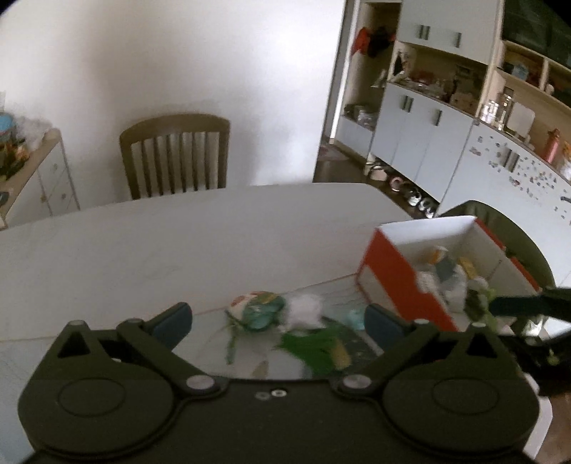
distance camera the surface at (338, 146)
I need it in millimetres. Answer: 2988 millimetres
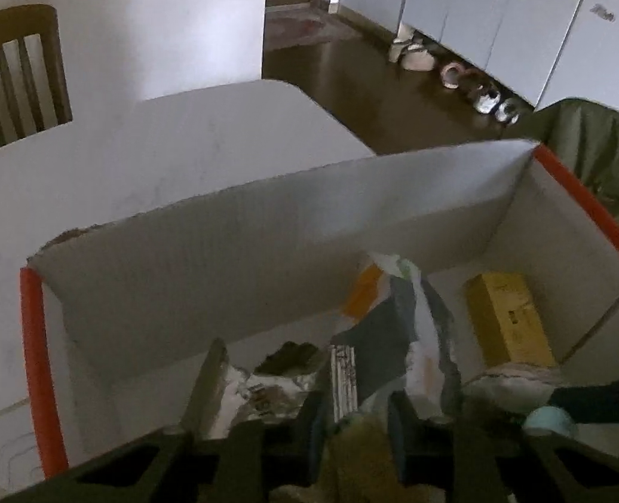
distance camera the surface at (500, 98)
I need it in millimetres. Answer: 1896 millimetres
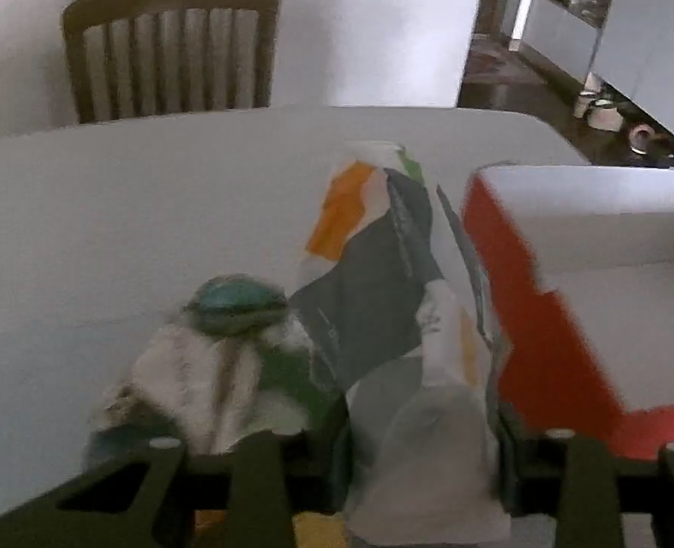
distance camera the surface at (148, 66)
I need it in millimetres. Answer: 1096 millimetres
